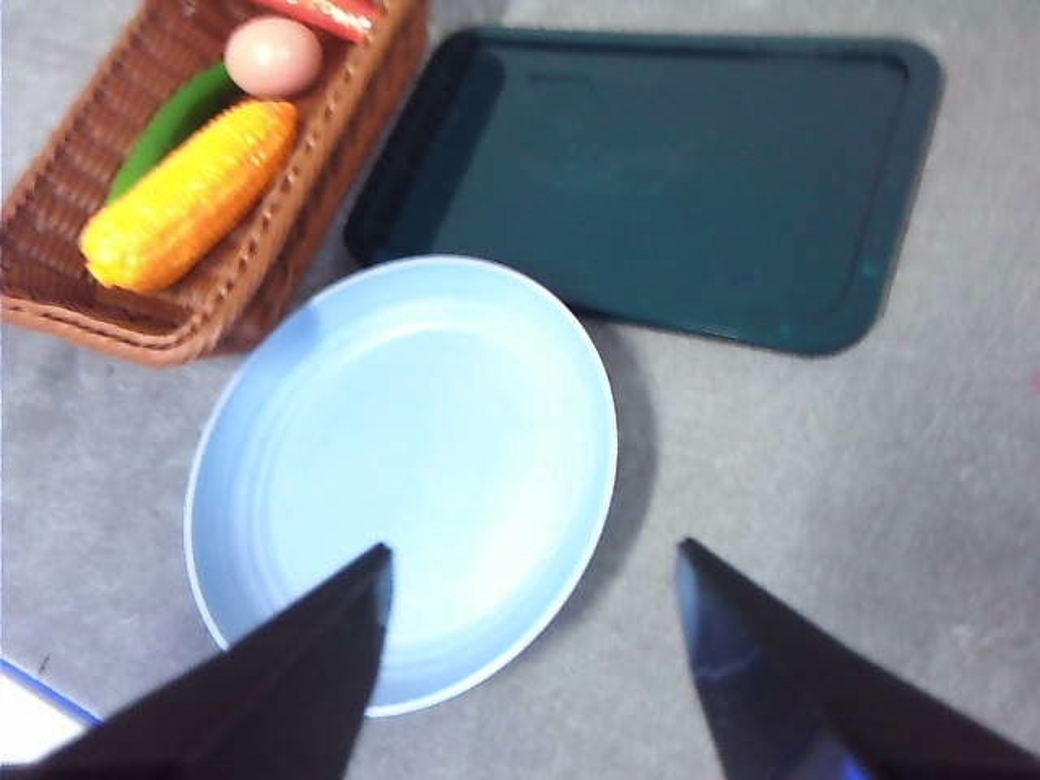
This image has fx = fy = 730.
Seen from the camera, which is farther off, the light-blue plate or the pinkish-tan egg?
The pinkish-tan egg
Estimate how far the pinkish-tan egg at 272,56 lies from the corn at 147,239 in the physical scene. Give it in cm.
13.4 cm
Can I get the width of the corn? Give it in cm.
5.0 cm
